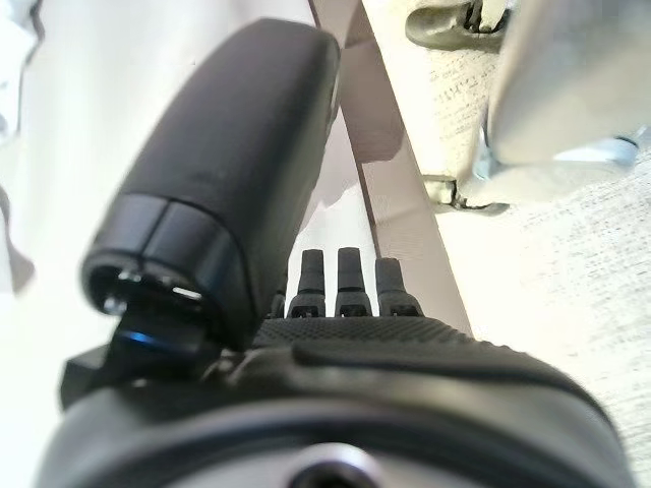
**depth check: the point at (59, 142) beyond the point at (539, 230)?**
no

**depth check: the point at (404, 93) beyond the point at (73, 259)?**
yes

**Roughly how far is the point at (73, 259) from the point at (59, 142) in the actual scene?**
Roughly 10.0 cm in a straight line.

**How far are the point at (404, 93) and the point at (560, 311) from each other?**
I'd say 46.2 cm.

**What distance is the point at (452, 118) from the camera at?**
Its depth is about 54.6 cm.

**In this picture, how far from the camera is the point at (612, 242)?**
I'd estimate 49.1 cm.

